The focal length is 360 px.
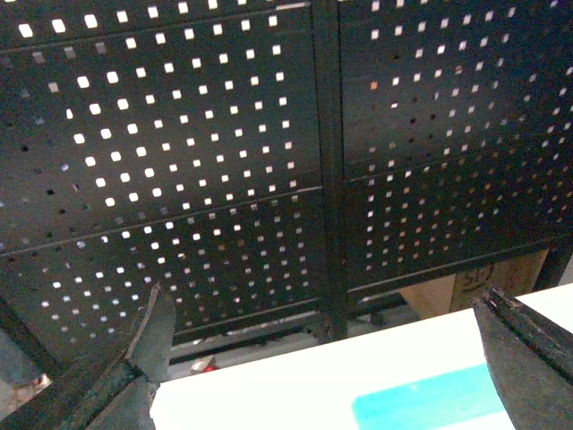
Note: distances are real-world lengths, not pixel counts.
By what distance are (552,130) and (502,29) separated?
0.25 metres

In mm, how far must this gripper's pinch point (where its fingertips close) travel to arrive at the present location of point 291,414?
371

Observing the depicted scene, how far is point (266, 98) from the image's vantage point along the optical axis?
0.53m

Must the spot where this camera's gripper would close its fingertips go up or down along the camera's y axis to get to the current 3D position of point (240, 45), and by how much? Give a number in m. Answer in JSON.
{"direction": "up", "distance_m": 0.263}

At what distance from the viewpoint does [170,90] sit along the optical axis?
0.50m

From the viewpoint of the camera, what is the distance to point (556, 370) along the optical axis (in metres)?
0.07

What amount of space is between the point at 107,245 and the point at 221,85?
327 mm

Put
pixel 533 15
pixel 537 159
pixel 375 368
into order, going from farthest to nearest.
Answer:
pixel 537 159, pixel 533 15, pixel 375 368

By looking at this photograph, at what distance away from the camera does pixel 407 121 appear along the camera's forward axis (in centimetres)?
60.9

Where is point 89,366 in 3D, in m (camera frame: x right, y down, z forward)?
(-0.041, 0.029, 0.072)

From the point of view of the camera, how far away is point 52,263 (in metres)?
0.60

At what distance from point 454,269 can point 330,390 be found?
52.1 centimetres

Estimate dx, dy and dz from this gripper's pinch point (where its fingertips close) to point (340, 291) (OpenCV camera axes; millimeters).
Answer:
(91, 124, 688)

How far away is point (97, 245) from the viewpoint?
602 millimetres

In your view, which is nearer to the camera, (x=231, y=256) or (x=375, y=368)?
(x=375, y=368)

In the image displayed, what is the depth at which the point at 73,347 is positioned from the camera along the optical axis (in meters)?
0.72

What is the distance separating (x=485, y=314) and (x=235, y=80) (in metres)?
0.49

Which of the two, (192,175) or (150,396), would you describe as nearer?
(150,396)

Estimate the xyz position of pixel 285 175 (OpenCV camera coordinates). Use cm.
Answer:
(-1.6, -8.3, 61.2)

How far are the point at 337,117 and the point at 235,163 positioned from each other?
17.9 centimetres

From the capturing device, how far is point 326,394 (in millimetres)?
429

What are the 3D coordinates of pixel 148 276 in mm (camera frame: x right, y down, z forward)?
(-270, 96, 666)

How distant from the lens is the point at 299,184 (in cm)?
63.0

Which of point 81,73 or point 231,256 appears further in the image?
point 231,256

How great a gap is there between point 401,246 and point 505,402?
0.70m

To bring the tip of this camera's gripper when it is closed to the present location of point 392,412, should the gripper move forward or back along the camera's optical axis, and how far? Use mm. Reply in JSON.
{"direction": "forward", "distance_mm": 309}

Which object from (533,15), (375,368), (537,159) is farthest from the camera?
(537,159)
